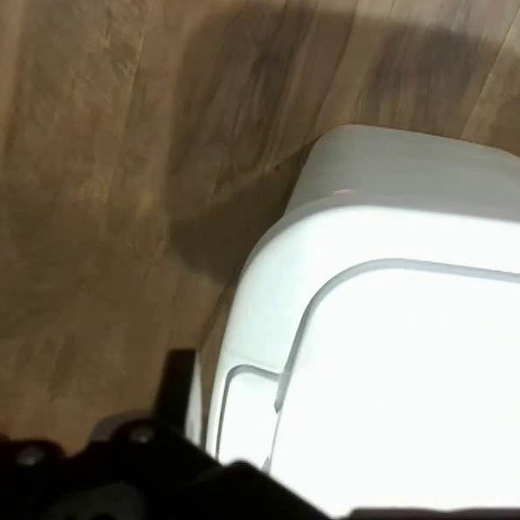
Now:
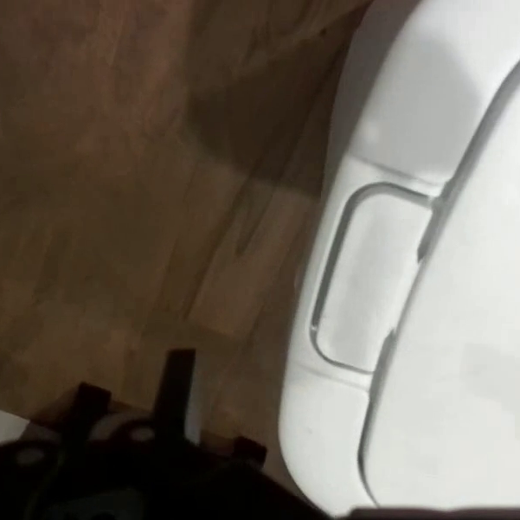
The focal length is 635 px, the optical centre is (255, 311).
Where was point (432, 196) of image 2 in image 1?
[278, 373]
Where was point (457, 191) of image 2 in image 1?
[290, 372]
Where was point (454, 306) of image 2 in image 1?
[304, 441]
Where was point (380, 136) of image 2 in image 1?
[240, 337]
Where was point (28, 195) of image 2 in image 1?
[41, 309]
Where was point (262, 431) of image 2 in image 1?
hidden
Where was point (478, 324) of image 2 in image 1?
[323, 453]
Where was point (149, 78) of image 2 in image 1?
[137, 211]
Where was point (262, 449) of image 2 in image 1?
out of view
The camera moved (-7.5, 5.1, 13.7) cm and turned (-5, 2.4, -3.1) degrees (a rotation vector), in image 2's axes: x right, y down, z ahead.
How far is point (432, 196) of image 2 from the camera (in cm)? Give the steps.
Match in image 1: (278, 373)
Lens distortion: small
Without the rotation = (278, 373) rotated by (5, -2.4, 3.1) degrees = (249, 318)
Disparity in x = 249 - 432 = -183 px
Pixels from centre = 249 - 255 = -6 px
Depth = (focal length · move right - pixels from centre · move ahead) / disparity = (635 · (-7.5) - (-6) · 13.7) / (-183) = (-4762.5 - (-82.2)) / (-183) = -4680.3 / (-183) = 25.6 cm
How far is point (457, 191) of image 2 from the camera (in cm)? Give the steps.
Match in image 1: (290, 372)
Lens distortion: small
Without the rotation = (290, 372) rotated by (5, -2.4, 3.1) degrees = (261, 317)
Disparity in x = 261 - 457 = -196 px
Pixels from centre = 261 - 255 = 6 px
Depth = (focal length · move right - pixels from centre · move ahead) / disparity = (635 · (-7.5) - 6 · 13.7) / (-196) = (-4762.5 - 82.2) / (-196) = -4844.7 / (-196) = 24.7 cm
